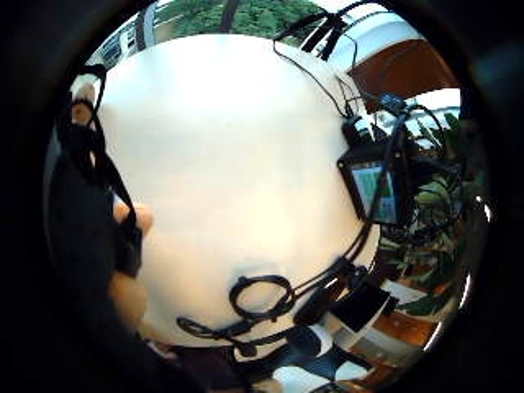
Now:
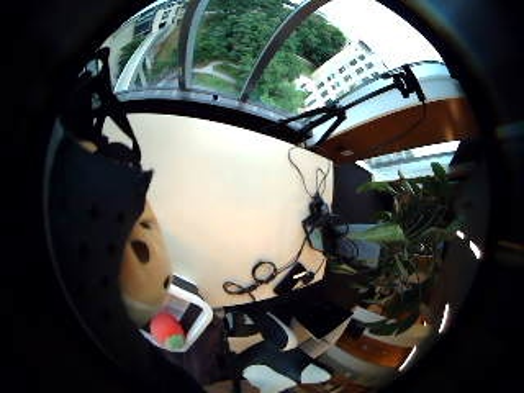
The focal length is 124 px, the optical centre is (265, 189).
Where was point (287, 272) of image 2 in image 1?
[316, 287]
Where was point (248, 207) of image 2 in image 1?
[165, 117]
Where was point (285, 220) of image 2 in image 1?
[291, 145]
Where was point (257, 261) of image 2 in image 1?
[224, 279]
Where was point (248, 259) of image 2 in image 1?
[192, 276]
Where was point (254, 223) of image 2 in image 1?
[184, 160]
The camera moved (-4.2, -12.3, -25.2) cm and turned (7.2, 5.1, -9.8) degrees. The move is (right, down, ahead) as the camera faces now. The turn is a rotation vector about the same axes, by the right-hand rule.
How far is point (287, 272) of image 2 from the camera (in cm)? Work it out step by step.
Match in image 1: (316, 287)
Lens distortion: too large to triangulate
Estimated depth: about 38.2 cm
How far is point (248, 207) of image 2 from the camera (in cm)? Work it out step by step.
Match in image 1: (165, 117)
Lens distortion: too large to triangulate
Estimated depth: about 33.8 cm
